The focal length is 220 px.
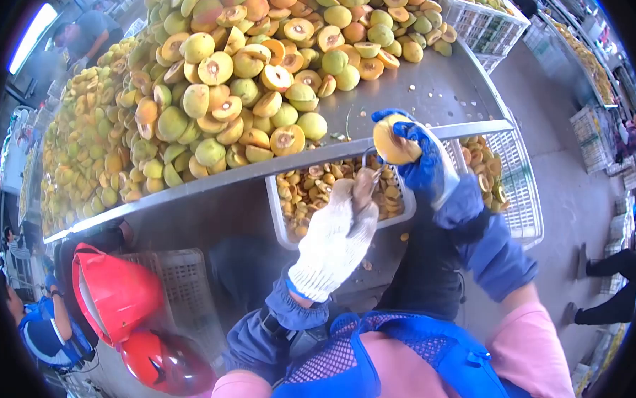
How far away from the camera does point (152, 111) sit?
0.31 m

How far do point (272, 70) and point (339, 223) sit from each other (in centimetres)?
31.8

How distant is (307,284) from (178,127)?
1.149 feet

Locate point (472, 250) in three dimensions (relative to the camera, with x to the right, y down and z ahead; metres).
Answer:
(0.230, 0.080, 0.260)

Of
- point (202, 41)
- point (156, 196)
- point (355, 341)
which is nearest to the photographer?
point (355, 341)

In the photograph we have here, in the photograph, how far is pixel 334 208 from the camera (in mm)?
237

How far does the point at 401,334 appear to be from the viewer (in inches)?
8.90

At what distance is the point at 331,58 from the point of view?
38.6 cm

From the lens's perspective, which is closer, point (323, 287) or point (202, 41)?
point (323, 287)

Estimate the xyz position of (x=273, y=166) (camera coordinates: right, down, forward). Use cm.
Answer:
(-7.7, -5.7, 37.4)

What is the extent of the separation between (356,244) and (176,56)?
1.475 ft

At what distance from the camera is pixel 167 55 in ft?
0.92

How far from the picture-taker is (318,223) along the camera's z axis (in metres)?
0.25

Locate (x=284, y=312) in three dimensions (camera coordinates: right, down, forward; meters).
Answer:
(-0.040, 0.134, 0.231)

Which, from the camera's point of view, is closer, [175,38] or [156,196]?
[175,38]

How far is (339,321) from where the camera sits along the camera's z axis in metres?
0.36

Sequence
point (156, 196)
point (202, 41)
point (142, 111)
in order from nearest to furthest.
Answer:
1. point (202, 41)
2. point (142, 111)
3. point (156, 196)

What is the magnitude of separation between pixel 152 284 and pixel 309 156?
636 mm

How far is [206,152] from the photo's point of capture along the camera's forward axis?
35.5cm

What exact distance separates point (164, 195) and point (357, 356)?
1.496 feet

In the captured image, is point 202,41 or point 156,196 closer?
point 202,41

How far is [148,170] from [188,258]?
47.0 cm

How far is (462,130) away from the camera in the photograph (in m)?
0.36
